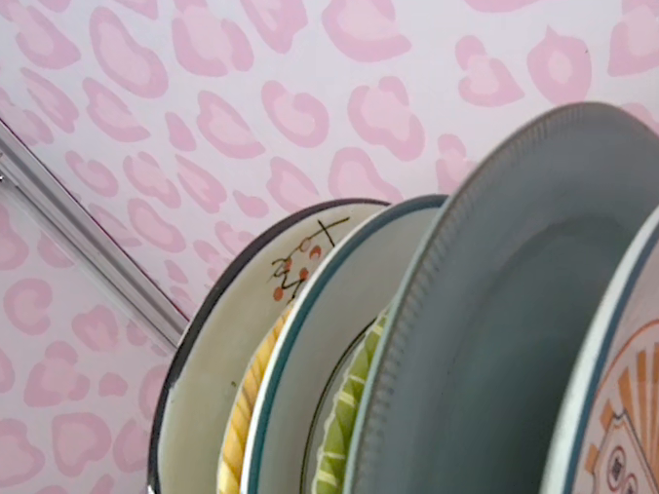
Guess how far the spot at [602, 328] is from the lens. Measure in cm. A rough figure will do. I'd estimate 13 centimeters.
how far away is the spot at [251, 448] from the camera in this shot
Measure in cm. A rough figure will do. About 18 centimeters from the camera.
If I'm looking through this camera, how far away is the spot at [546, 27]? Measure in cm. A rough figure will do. 41 centimeters or so.
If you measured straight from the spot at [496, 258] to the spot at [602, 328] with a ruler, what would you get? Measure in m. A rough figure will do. Estimated: 0.04 meters.
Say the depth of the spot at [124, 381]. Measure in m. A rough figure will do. The depth is 0.87 meters.
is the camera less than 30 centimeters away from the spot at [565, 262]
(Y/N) Y
